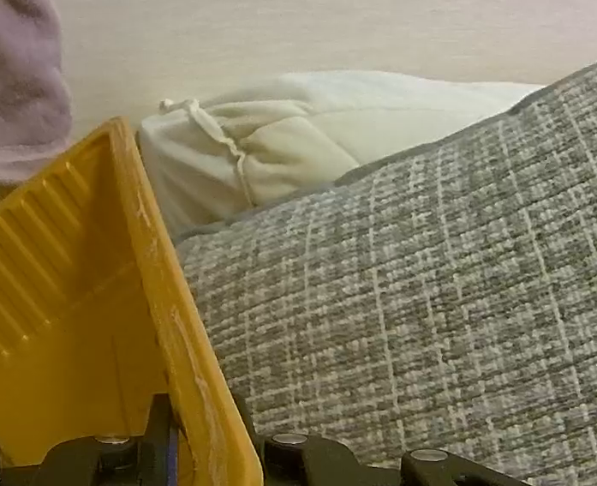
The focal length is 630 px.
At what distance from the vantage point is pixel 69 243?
327mm

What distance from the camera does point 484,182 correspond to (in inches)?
10.12

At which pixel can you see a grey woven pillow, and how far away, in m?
(541, 307), 0.216 m

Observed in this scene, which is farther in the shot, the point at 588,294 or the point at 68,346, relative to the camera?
the point at 68,346

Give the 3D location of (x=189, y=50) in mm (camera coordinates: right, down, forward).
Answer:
(-79, -146, 460)

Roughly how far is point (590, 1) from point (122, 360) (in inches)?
23.38

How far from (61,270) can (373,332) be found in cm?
18.0

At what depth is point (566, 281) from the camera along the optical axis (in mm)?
215

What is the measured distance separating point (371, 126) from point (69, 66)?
0.223m

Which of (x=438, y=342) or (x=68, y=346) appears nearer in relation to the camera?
(x=438, y=342)

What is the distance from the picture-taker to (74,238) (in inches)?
12.90

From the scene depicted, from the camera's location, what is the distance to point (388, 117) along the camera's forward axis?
1.230 feet

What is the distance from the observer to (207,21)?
0.456m

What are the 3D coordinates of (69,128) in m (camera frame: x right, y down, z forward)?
(-0.154, -0.079, 0.408)

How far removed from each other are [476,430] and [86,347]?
19.2 centimetres

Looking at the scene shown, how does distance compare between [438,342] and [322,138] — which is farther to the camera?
[322,138]

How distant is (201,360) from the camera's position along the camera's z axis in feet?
0.419

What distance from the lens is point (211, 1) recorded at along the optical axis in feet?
1.480
